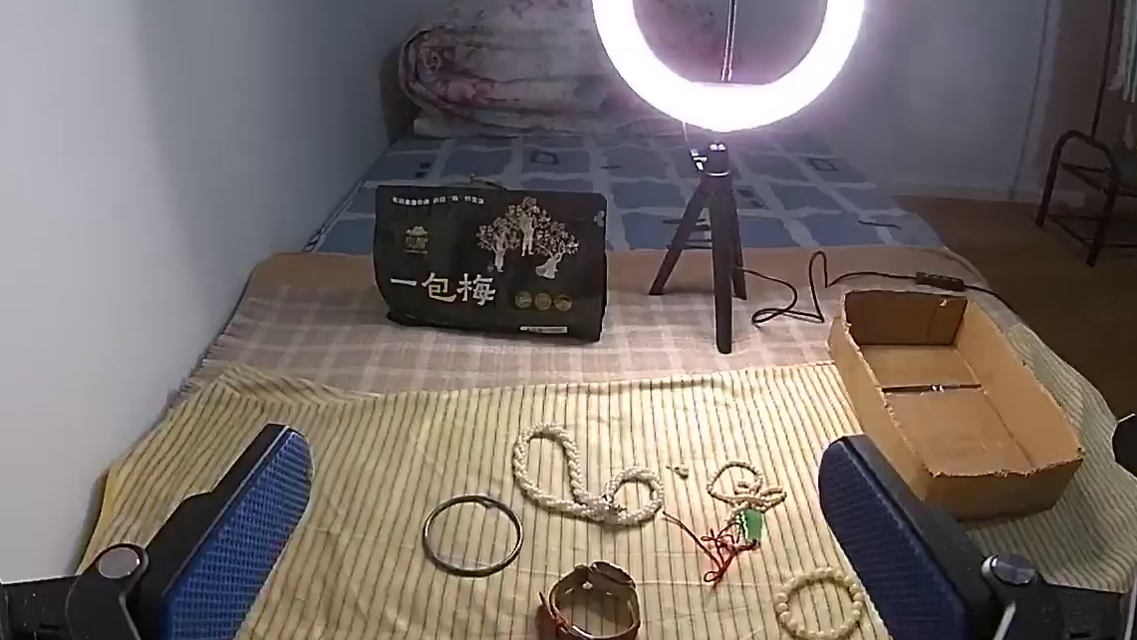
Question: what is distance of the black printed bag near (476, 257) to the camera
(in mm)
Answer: 606 millimeters.

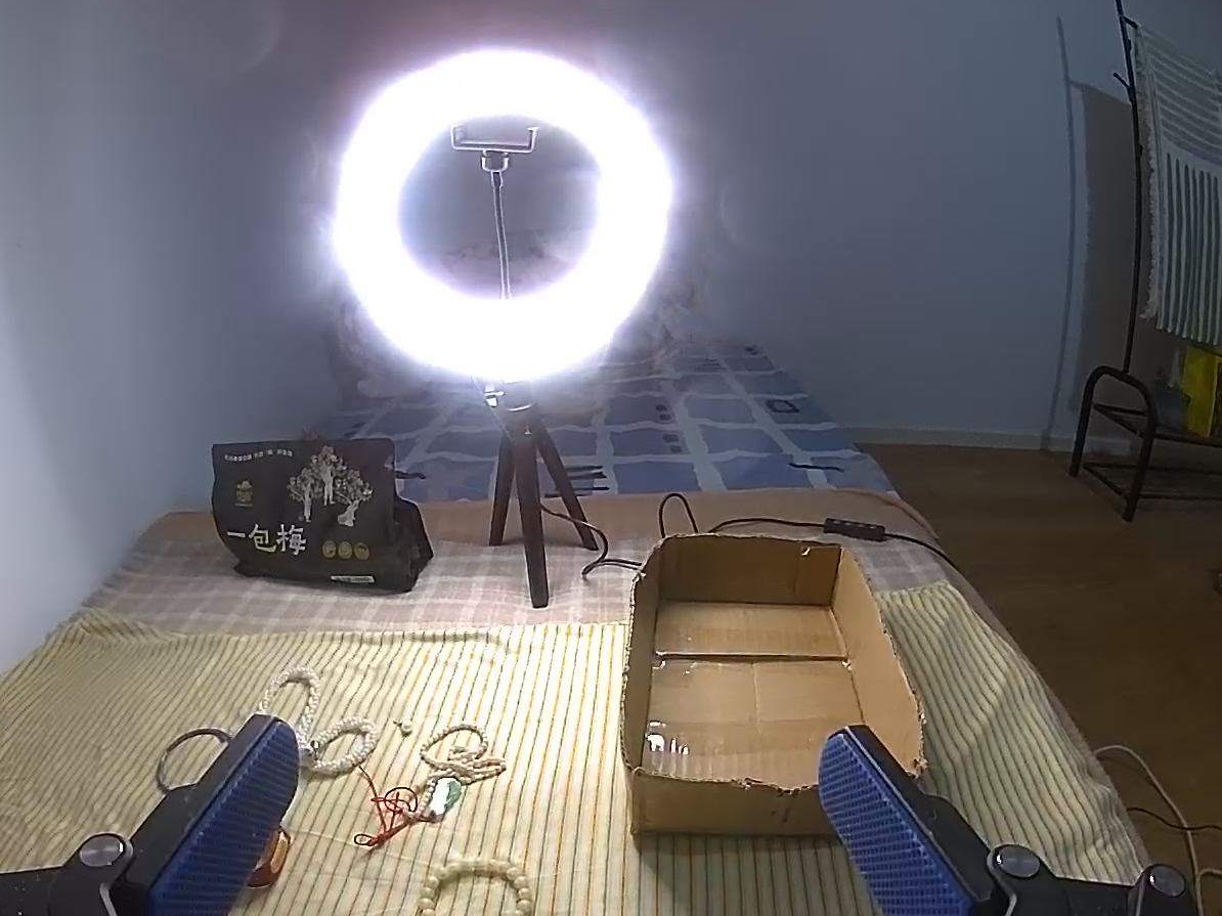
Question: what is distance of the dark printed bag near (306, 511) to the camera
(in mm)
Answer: 596 millimeters.

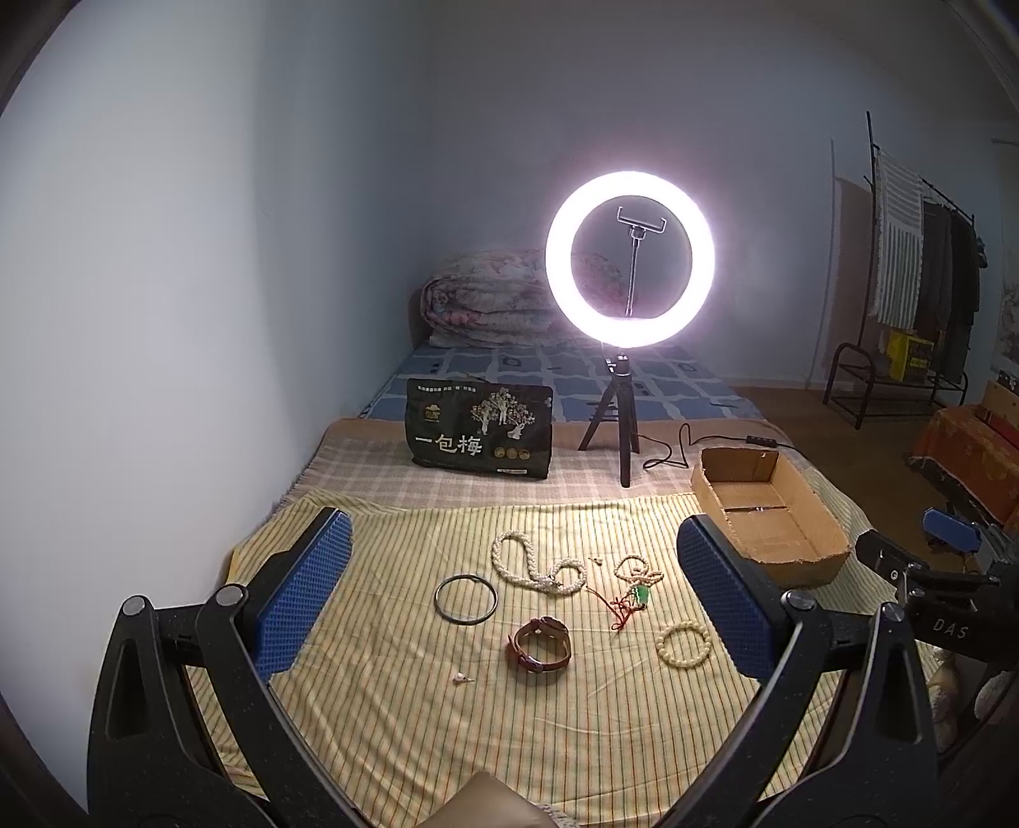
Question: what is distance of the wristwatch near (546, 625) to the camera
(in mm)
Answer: 346 millimeters.

